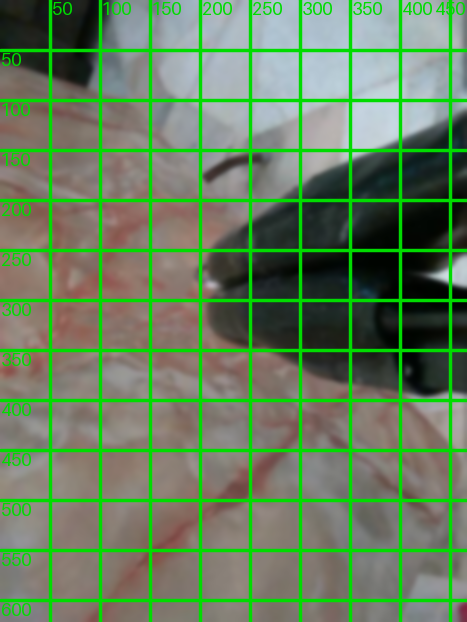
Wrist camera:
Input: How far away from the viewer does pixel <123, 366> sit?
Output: About 0.323 meters.
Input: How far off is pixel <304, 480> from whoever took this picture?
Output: About 0.337 meters.
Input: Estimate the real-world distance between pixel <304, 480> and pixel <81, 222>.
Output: About 0.347 meters.
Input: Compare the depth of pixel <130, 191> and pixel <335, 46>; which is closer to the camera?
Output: Pixel <130, 191>.
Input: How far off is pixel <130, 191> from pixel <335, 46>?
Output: About 0.568 meters.
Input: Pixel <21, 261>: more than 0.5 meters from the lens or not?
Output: No.
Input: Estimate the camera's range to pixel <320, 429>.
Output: About 0.394 meters.
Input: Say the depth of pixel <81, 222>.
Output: About 0.432 meters.
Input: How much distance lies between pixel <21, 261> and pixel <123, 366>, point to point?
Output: About 0.134 meters.
